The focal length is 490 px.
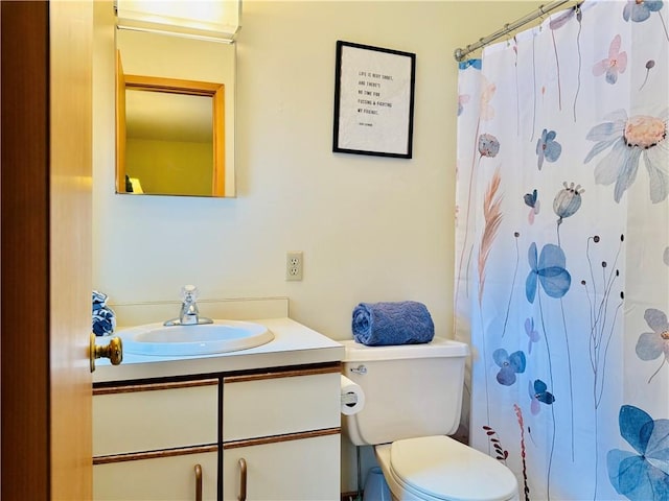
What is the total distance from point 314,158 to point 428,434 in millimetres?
1110

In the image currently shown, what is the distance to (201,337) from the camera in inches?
60.6

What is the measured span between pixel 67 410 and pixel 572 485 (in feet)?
4.95

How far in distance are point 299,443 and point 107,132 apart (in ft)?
3.80

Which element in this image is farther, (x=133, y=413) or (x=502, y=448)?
(x=502, y=448)

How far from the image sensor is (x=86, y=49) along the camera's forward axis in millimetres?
752

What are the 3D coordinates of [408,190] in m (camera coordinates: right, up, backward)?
(0.31, 0.25, -2.01)

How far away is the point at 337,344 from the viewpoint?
4.53 feet

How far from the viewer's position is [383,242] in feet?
6.48

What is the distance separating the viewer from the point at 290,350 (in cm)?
132

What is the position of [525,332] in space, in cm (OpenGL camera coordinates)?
(66, -28, -168)

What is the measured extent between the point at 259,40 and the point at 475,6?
38.6 inches

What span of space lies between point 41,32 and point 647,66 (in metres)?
1.39

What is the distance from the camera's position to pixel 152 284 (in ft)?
5.43

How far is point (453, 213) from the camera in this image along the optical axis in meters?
2.09

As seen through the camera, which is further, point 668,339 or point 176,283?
point 176,283

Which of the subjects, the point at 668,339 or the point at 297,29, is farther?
the point at 297,29

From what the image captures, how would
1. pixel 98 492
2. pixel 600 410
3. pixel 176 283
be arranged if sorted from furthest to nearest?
pixel 176 283
pixel 600 410
pixel 98 492

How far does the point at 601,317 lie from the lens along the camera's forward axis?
140 cm

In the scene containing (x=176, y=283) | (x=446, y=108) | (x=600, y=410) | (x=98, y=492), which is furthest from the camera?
(x=446, y=108)

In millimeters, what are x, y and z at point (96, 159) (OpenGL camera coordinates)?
(-781, 300, -1596)

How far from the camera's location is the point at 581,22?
4.80 feet

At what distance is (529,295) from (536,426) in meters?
0.44
